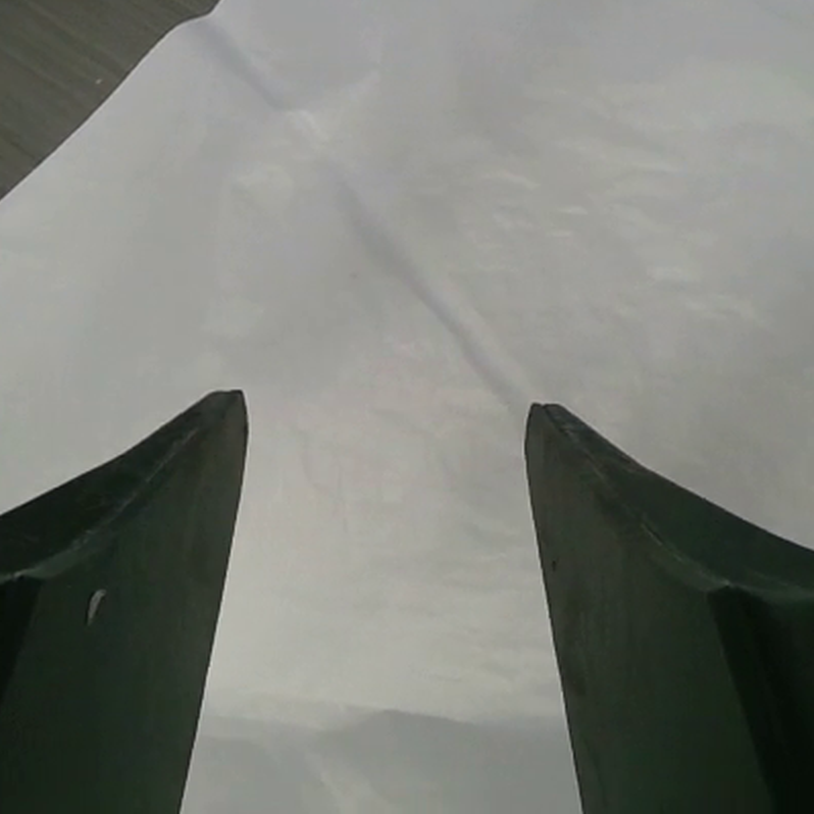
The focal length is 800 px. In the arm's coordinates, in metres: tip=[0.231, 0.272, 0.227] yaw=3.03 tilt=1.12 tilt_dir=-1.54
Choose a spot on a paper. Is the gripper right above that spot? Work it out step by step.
Paper: at (649, 135)
Spot straight below the gripper: (520, 472)
Gap right in the picture ≈ 0.062 m
Gap up in the picture ≈ 0.147 m
Picture right, in the arm's axes = (cos(yaw), sin(yaw)) = (cos(3.03), sin(3.03)) = (-0.994, 0.111)
Picture up, in the arm's axes = (-sin(yaw), cos(yaw)) = (-0.111, -0.994)
Move = gap right · picture right + gap up · picture up = 0.062 · (-0.994, 0.111) + 0.147 · (-0.111, -0.994) = (-0.078, -0.139) m
Goal = tip + move = (0.231, 0.272) + (-0.078, -0.139) = (0.153, 0.133) m
Distance to move = √((-0.078)² + (-0.139)²) = 0.159 m
Lined up (within 0.02 m)? 0.159 ≥ 0.02, so no
